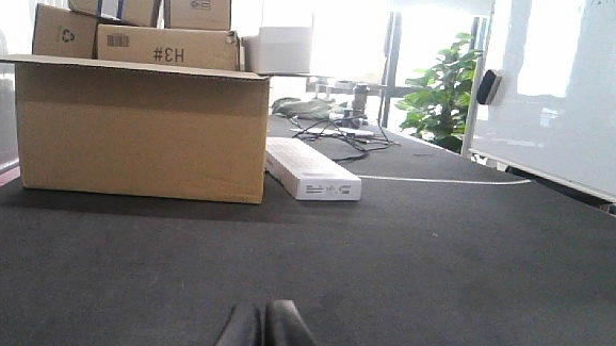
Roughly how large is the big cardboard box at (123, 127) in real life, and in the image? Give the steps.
Real size ≈ 43.9 cm
Edges: (17, 120), (265, 137)
Apparent size = sqrt((265 - 17)^2 + (137 - 120)^2) = 249 px
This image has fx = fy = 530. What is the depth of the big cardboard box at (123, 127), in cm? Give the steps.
Depth = focal length * real size / apparent size = 530 * 43.9 / 249 = 93.4 cm
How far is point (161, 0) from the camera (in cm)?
97.3
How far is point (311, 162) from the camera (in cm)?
122.5
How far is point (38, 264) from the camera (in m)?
0.66
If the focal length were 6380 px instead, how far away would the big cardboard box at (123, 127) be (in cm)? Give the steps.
Depth = focal length * real size / apparent size = 6380 * 43.9 / 249 = 1124.8 cm
